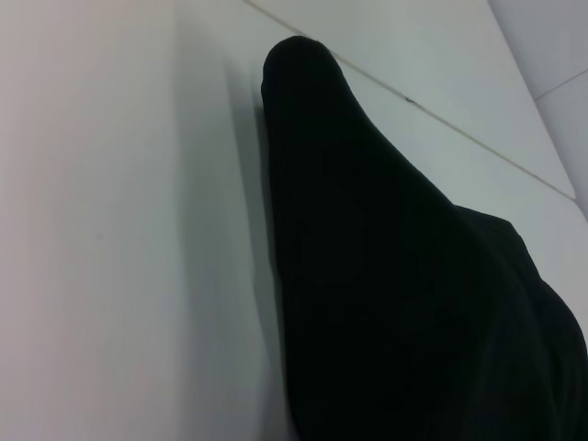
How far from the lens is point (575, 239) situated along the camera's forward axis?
0.709 meters

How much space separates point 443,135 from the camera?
1.657ft

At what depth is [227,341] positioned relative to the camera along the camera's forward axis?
0.687ft

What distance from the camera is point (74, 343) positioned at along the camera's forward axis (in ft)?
0.543

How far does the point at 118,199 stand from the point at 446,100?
43.2 cm

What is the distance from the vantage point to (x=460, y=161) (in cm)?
51.0

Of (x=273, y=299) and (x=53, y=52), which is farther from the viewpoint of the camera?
(x=273, y=299)

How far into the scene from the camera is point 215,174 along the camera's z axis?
247 millimetres

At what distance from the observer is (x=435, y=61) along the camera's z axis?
1.921ft

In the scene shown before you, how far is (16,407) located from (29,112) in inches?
3.79

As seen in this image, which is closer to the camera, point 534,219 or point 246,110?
point 246,110

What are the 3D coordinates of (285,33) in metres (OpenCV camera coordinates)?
(-0.001, -0.122, 0.358)

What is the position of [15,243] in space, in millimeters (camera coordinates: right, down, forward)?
(-80, 6, 167)

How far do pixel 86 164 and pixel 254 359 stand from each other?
9.5 centimetres

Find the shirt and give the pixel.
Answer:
(386, 302)

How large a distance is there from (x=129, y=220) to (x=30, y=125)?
0.044 meters

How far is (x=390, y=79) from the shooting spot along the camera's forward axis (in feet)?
1.524

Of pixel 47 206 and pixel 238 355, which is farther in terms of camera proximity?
pixel 238 355
